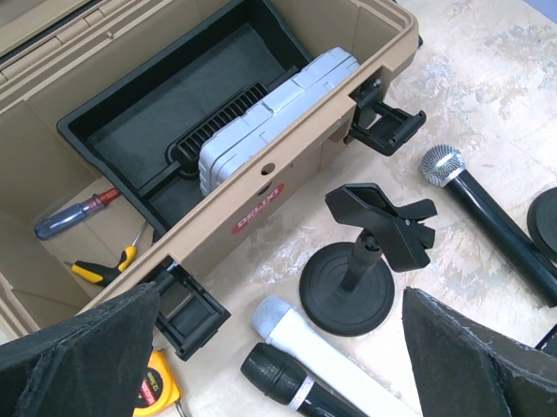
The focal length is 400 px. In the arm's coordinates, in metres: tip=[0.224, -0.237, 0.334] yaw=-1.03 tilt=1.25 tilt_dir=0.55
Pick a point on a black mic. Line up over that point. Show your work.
Black mic: at (446, 173)
Spot straight below the gripper: (295, 362)
Gap right in the image: about 0.183 m
Gap up in the image: about 0.218 m
Image right, in the arm's axes = (cos(yaw), sin(yaw)) = (cos(-1.03), sin(-1.03)) = (0.515, -0.857)
Image up, in the arm's axes = (-sin(yaw), cos(yaw)) = (0.857, 0.515)
Move = gap right * image right + gap up * image up = 0.183 * (0.515, -0.857) + 0.218 * (0.857, 0.515) = (0.281, -0.045) m
Target = tip + move = (0.224, -0.237) + (0.281, -0.045) = (0.505, -0.282) m
Distance to move = sqrt(0.281^2 + (-0.045)^2) = 0.285 m
Lined up already (within 0.02 m)? 0.285 >= 0.02, so no
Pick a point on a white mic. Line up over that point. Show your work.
White mic: at (280, 325)
Spot straight below the gripper: (295, 362)
Gap right in the image: about -0.015 m
Gap up in the image: about 0.036 m
Image right, in the arm's axes = (cos(yaw), sin(yaw)) = (cos(-1.03), sin(-1.03)) = (0.515, -0.857)
Image up, in the arm's axes = (-sin(yaw), cos(yaw)) = (0.857, 0.515)
Move = gap right * image right + gap up * image up = -0.015 * (0.515, -0.857) + 0.036 * (0.857, 0.515) = (0.023, 0.031) m
Target = tip + move = (0.224, -0.237) + (0.023, 0.031) = (0.247, -0.206) m
Distance to move = sqrt(0.023^2 + 0.031^2) = 0.039 m
Lined up already (within 0.02 m)? 0.039 >= 0.02, so no
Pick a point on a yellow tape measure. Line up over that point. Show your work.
Yellow tape measure: at (159, 393)
Spot straight below the gripper: (295, 362)
Gap right in the image: about -0.140 m
Gap up in the image: about -0.029 m
Image right, in the arm's axes = (cos(yaw), sin(yaw)) = (cos(-1.03), sin(-1.03)) = (0.515, -0.857)
Image up, in the arm's axes = (-sin(yaw), cos(yaw)) = (0.857, 0.515)
Move = gap right * image right + gap up * image up = -0.140 * (0.515, -0.857) + (-0.029) * (0.857, 0.515) = (-0.097, 0.105) m
Target = tip + move = (0.224, -0.237) + (-0.097, 0.105) = (0.127, -0.132) m
Distance to move = sqrt((-0.097)^2 + 0.105^2) = 0.143 m
Lined up already (within 0.02 m)? 0.143 >= 0.02, so no
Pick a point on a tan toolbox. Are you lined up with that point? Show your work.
Tan toolbox: at (7, 61)
Spot straight below the gripper: (295, 362)
Gap right in the image: about -0.258 m
Gap up in the image: about 0.244 m
Image right, in the arm's axes = (cos(yaw), sin(yaw)) = (cos(-1.03), sin(-1.03)) = (0.515, -0.857)
Image up, in the arm's axes = (-sin(yaw), cos(yaw)) = (0.857, 0.515)
Move = gap right * image right + gap up * image up = -0.258 * (0.515, -0.857) + 0.244 * (0.857, 0.515) = (0.076, 0.347) m
Target = tip + move = (0.224, -0.237) + (0.076, 0.347) = (0.300, 0.110) m
Distance to move = sqrt(0.076^2 + 0.347^2) = 0.355 m
Lined up (within 0.02 m)? 0.355 >= 0.02, so no
